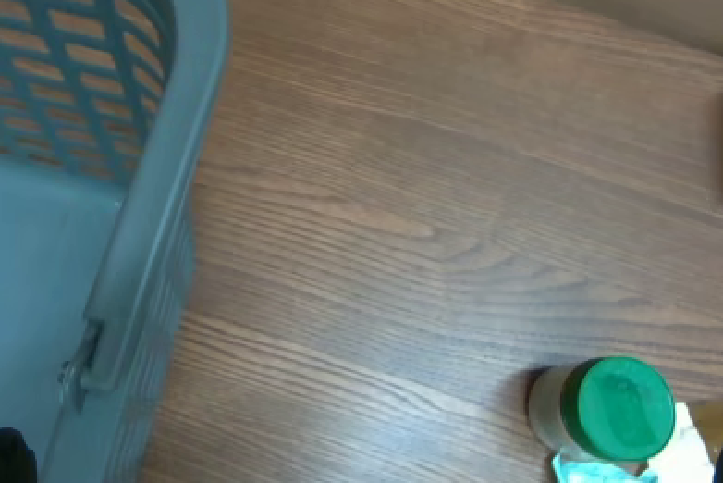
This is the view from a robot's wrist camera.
> Grasp planning: width of the jar?
Options: 2.4 inches | 0.6 inches | 1.2 inches
2.4 inches
> wondering how long the jar is
Options: 13.9 inches | 26.6 inches | 3.8 inches | 7.3 inches
3.8 inches
> How far into the scene is the jar, counting from the camera?
Options: 7.2 inches | 30.3 inches | 14.8 inches | 62.1 inches
14.8 inches
